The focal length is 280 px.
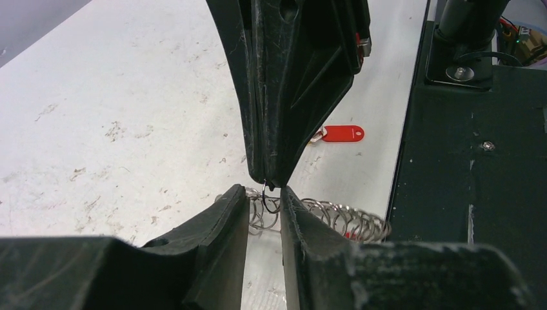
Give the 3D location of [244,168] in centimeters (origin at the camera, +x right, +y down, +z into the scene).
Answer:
(-3.0, 1.1, 30.7)

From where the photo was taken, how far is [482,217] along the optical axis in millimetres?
240

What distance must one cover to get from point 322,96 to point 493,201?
20.9 centimetres

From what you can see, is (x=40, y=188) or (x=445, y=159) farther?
(x=40, y=188)

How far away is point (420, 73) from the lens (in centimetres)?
35.0

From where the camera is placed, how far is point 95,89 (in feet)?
1.425

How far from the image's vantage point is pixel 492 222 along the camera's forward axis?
236 millimetres

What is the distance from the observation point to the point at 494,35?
1.217 feet

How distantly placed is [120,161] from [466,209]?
372mm

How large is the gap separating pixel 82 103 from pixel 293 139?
16.28 inches

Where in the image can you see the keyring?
(342, 219)

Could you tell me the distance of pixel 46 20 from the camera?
0.599m

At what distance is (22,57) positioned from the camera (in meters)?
0.529

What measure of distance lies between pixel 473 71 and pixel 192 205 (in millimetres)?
361

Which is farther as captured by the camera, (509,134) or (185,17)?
(185,17)

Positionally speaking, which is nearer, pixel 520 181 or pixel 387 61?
pixel 520 181

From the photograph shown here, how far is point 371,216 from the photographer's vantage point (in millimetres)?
254

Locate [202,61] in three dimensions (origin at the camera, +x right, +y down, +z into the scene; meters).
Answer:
(-0.107, -0.150, 0.433)
